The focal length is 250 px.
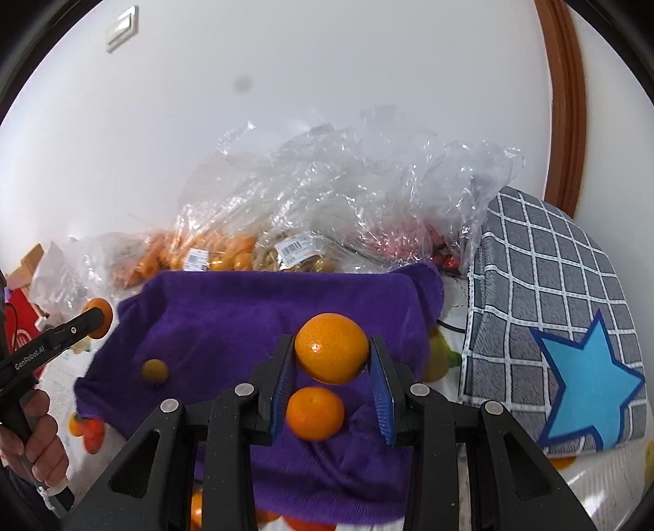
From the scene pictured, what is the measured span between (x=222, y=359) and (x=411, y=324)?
0.18 m

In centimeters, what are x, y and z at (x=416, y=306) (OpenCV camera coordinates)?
(7.4, 2.4, 20.9)

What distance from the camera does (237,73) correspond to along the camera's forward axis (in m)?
0.27

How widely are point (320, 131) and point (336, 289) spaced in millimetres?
242

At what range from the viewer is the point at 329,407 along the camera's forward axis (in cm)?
15.2

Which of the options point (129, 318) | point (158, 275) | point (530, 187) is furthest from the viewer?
point (530, 187)

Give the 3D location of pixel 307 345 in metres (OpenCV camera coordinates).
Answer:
(-0.010, 0.028, 0.104)

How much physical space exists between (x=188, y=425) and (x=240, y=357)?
6.62 inches

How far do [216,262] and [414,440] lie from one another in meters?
0.32

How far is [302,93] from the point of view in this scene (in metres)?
0.30

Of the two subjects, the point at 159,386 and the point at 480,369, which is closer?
the point at 480,369

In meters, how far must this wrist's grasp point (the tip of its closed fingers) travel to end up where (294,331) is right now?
0.12

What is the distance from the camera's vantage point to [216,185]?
0.34 metres

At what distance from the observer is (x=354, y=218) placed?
0.30 m

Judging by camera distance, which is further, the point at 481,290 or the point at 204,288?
the point at 204,288

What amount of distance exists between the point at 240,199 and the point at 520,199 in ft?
1.31

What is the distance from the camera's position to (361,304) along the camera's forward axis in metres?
0.24

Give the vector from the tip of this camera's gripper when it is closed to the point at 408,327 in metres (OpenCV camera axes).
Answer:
(0.062, 0.003, 0.067)

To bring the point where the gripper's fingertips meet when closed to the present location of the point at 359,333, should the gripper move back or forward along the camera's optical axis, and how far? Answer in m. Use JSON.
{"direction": "back", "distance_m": 0.021}

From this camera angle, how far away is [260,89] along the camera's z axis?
0.958ft

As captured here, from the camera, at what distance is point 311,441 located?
15.1 centimetres

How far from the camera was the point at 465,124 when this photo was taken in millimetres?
309

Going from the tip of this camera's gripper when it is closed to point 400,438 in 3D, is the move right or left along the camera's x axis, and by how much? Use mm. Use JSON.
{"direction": "right", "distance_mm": 20}

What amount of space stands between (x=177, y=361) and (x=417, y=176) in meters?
0.31

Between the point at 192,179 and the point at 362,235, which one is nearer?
the point at 362,235

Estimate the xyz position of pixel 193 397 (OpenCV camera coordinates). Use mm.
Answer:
(-126, 109, 188)

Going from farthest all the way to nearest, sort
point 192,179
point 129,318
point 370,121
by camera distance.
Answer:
point 192,179, point 129,318, point 370,121
